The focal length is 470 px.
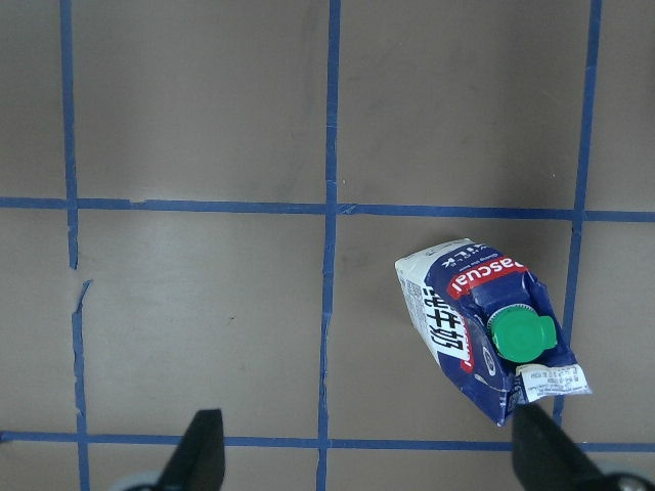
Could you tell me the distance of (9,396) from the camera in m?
0.472

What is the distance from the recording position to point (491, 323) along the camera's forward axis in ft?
0.914

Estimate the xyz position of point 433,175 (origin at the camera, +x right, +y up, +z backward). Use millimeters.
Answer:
(94, 63, -447)

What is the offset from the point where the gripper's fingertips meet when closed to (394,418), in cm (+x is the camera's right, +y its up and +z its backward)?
(5.1, -11.9, -32.0)

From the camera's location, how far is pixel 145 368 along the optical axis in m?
0.470

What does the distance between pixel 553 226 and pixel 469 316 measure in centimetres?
23.0

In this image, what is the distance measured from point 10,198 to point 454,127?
0.424 meters

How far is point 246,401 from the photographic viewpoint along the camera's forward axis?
0.476 m

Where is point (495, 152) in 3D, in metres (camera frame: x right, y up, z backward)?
(0.153, 0.084, -0.445)

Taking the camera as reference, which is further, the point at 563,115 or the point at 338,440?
the point at 338,440

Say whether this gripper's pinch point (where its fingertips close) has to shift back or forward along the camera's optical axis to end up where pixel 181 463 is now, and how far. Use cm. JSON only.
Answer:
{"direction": "back", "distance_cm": 4.6}

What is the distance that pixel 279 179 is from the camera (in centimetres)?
44.6

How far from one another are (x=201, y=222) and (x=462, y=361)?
10.54 inches

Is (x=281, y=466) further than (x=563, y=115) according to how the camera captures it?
Yes

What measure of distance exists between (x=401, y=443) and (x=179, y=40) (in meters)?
0.445

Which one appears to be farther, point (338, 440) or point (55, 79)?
point (338, 440)

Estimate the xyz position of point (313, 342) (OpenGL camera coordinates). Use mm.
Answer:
(-20, -99, -468)

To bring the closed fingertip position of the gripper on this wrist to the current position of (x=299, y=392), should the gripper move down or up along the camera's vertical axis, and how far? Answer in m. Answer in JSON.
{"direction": "down", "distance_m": 0.091}

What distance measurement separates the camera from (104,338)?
465mm

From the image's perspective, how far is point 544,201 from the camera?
1.483ft

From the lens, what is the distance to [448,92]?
1.434 feet

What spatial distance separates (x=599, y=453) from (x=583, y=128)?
33.2 cm

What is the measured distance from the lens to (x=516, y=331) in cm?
27.3

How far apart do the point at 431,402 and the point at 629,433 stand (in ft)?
0.690

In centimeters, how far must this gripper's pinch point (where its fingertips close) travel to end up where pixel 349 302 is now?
30.4
